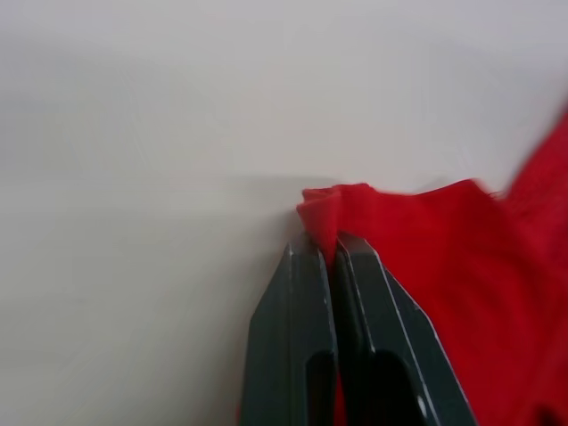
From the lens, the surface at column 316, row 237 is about 0.087 m away.
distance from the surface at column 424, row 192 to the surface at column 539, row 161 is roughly 0.072 m
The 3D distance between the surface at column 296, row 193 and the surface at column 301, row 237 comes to 0.021 m.
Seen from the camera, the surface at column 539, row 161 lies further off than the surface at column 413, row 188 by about 0.033 m.
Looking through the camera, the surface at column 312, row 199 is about 0.104 m away.
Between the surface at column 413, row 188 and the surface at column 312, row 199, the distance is 0.035 m.
